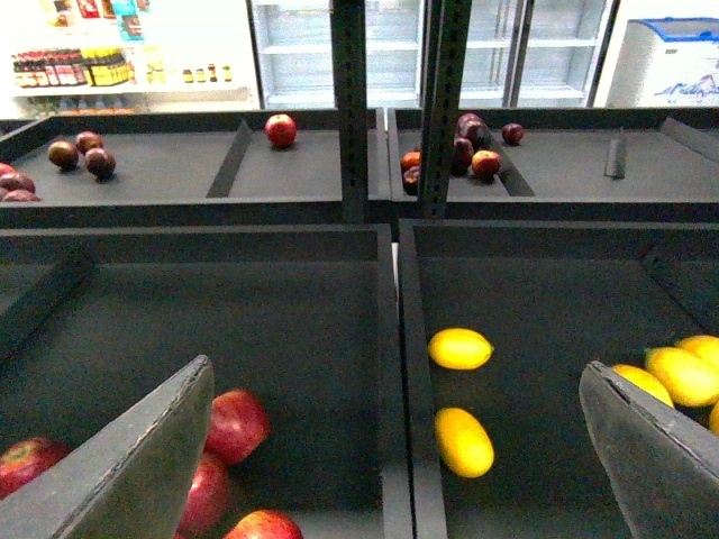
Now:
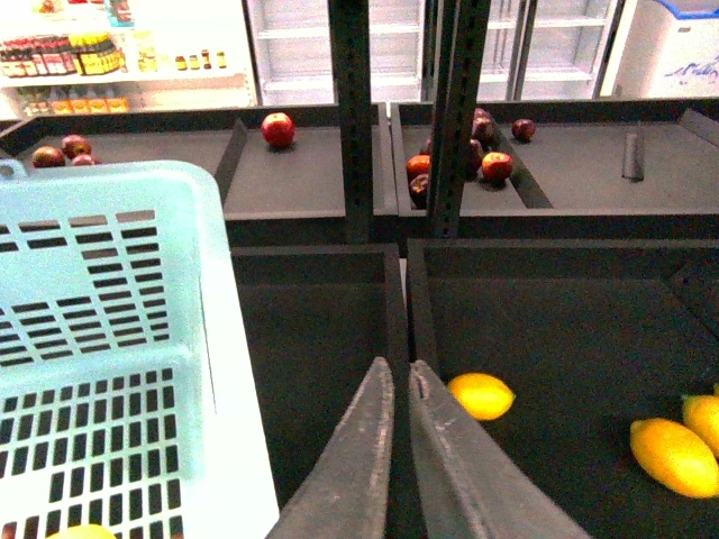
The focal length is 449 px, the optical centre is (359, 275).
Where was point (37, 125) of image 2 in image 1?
[52, 123]
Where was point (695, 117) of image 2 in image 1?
[675, 124]
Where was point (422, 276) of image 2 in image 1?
[412, 250]
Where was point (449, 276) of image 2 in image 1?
[438, 254]
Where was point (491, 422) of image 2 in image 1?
[470, 372]
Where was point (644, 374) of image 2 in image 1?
[614, 335]
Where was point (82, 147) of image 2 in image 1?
[95, 143]
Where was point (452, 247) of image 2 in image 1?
[440, 226]
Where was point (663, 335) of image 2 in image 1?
[634, 304]
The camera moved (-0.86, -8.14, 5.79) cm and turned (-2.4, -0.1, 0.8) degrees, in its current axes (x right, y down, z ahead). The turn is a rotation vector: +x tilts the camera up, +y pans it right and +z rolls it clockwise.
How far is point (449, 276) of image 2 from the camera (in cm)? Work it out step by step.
Same point in image 1: (438, 254)
Lens distortion: small
Without the rotation = (438, 254) rotated by (2.4, 0.1, -0.8) degrees = (439, 234)
Disparity in y = 234 − 276 = -42 px
Pixels from centre = 234 − 275 = -41 px
Depth = (focal length × move down − pixels from centre × move ahead) / disparity = (449 × (-8.14) − (-41) × 5.79) / (-42) = (-3654.86 − (-237.39)) / (-42) = -3417.47 / (-42) = 81.4 cm
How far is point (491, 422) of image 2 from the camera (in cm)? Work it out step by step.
Same point in image 1: (470, 372)
Lens distortion: small
Without the rotation = (470, 372) rotated by (2.4, 0.1, -0.8) degrees = (471, 351)
Disparity in y = 351 − 422 = -71 px
Pixels from centre = 351 − 275 = 76 px
Depth = (focal length × move down − pixels from centre × move ahead) / disparity = (449 × (-8.14) − 76 × 5.79) / (-71) = (-3654.86 − 440.04) / (-71) = -4094.9 / (-71) = 57.7 cm
